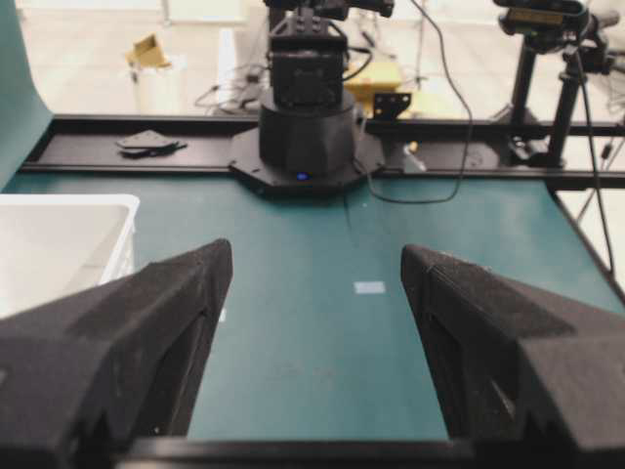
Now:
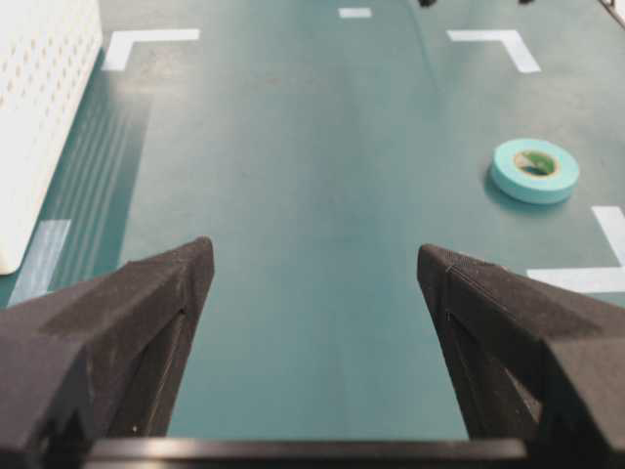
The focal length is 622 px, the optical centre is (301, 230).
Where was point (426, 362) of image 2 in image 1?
out of view
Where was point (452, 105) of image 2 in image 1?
hidden
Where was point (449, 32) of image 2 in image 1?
hidden
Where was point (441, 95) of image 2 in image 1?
hidden
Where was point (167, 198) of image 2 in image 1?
out of view
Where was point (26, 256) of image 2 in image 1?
out of view
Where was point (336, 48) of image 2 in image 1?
[352, 332]
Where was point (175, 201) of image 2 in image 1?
out of view
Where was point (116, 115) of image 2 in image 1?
hidden
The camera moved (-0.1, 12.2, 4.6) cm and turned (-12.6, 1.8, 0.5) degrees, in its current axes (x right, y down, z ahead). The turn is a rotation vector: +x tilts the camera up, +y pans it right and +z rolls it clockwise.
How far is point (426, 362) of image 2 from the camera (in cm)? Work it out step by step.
In image 1: out of view, so can't triangulate
Estimated depth ≈ 31.2 cm
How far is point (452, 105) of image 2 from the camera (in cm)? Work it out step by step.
In image 1: hidden, so can't triangulate
Estimated depth ≈ 47.4 cm
